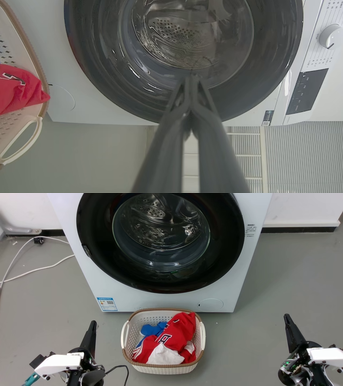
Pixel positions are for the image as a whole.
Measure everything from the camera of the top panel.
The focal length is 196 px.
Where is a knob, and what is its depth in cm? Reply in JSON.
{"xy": [331, 36], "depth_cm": 44.1}
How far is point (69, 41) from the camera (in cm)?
42.4
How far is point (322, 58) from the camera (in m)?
0.49
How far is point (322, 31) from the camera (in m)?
0.45
